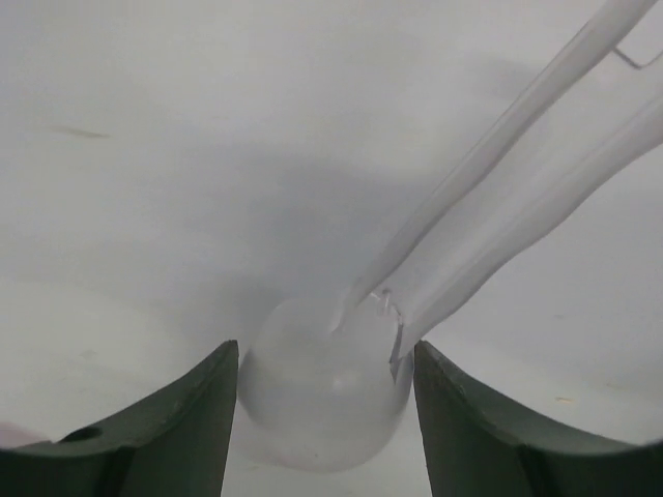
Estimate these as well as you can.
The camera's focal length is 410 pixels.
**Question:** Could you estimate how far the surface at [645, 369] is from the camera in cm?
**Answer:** 18.2 centimetres

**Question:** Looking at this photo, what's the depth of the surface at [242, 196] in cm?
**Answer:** 18.5 centimetres

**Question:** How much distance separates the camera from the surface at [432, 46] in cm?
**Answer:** 13.7 centimetres

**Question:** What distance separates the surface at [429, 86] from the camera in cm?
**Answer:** 14.3 centimetres

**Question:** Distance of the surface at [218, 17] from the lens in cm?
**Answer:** 14.8 centimetres

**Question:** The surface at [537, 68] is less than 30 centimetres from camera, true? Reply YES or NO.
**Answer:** YES

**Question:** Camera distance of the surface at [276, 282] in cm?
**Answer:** 20.7 centimetres

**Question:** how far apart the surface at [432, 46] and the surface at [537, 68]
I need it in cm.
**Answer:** 3.5 centimetres

